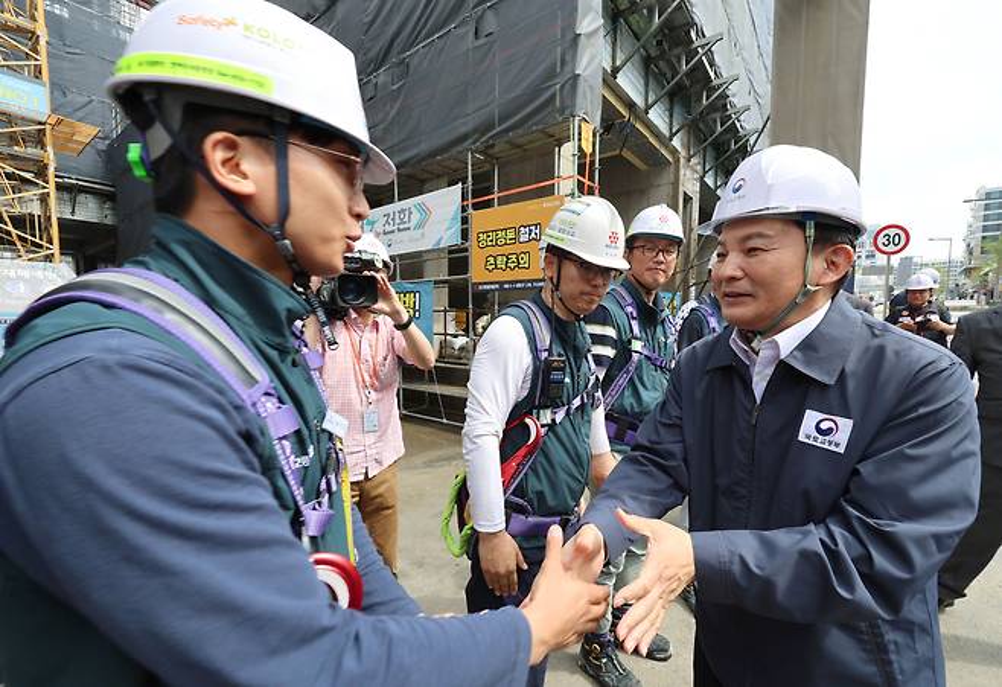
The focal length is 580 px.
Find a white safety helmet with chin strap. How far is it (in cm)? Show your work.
Pixel: (791, 200)
Edges: (753, 346), (830, 156)
Size in the image = √((830 − 753)² + (346 − 156)²) = 205 px
Physical size ≈ 31.7 cm
Depth = focal length × physical size ÷ size in the image = 580 × 31.7 ÷ 205 = 89.7 cm
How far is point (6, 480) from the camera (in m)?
0.496
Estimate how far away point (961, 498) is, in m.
0.773
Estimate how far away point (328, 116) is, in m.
0.670
